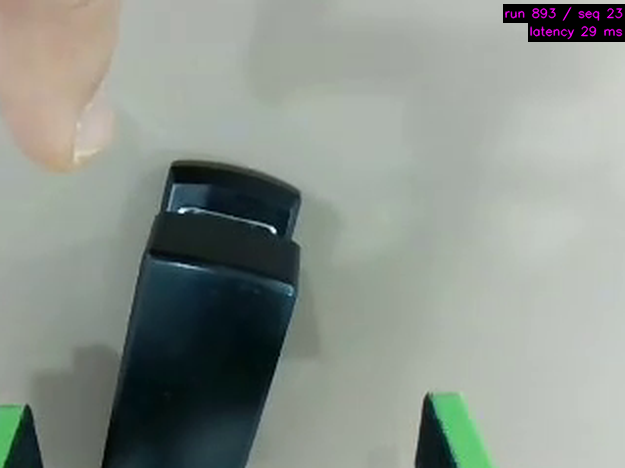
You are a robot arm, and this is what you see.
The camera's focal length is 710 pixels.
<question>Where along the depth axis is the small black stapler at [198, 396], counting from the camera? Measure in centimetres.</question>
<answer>~12.4cm</answer>
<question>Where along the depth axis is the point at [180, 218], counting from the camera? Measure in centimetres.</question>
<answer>~12.4cm</answer>
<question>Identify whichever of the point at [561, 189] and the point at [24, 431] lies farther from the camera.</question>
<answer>the point at [561, 189]</answer>
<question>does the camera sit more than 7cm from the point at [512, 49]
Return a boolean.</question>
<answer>true</answer>
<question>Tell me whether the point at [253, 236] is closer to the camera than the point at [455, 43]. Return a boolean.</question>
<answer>true</answer>
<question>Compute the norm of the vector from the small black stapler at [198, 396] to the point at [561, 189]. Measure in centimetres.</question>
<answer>~11.2cm</answer>
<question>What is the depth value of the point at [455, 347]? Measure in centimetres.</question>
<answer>~18.6cm</answer>
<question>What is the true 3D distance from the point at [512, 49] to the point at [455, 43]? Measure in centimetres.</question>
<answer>~1.6cm</answer>
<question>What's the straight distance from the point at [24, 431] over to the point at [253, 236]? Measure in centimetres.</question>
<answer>~6.5cm</answer>
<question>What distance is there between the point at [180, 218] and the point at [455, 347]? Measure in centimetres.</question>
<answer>~9.3cm</answer>
